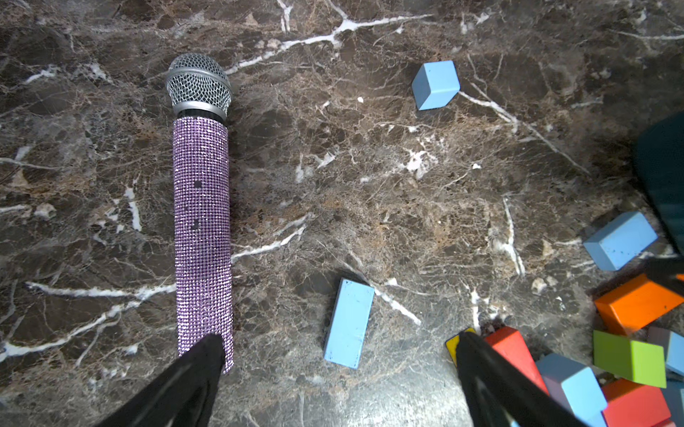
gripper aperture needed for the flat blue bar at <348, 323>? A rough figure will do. The flat blue bar at <348, 323>: about 3 cm.
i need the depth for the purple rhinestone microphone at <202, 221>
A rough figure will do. That's 18 cm.
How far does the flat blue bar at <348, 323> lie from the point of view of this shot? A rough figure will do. Around 20 cm.
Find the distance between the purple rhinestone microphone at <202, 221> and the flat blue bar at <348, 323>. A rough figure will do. Best guess: 13 cm.
